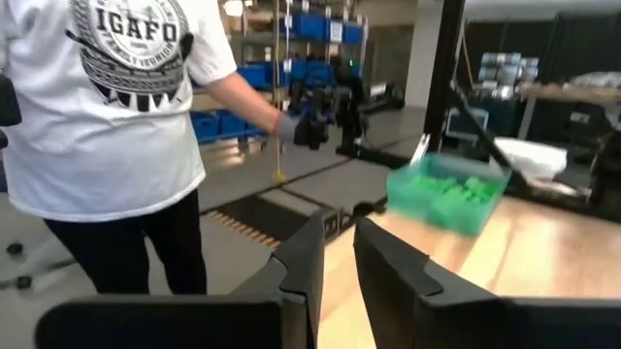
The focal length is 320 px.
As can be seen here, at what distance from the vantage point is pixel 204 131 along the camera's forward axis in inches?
129.07

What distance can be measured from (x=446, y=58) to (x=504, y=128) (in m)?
2.168

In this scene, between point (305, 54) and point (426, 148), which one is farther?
point (305, 54)

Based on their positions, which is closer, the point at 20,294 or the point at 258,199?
the point at 20,294

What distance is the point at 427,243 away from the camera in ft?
1.686

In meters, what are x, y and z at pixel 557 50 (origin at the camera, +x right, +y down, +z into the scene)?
(2.906, -1.493, 3.677)

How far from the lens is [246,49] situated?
368.6 centimetres

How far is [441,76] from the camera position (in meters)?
0.731

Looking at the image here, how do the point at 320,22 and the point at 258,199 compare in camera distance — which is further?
the point at 320,22

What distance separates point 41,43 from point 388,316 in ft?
2.174

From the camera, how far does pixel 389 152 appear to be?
915mm

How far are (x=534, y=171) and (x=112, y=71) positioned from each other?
230.9 centimetres

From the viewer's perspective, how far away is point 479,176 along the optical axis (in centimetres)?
71.4

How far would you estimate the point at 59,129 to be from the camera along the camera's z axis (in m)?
0.565

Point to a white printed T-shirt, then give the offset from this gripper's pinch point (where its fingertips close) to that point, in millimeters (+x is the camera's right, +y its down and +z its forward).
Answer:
[117, 115], offset (-383, -136, 488)

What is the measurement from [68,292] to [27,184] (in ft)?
3.474

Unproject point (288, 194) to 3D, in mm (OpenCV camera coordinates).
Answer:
(-204, 154, 2779)

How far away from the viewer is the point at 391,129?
4.580 metres
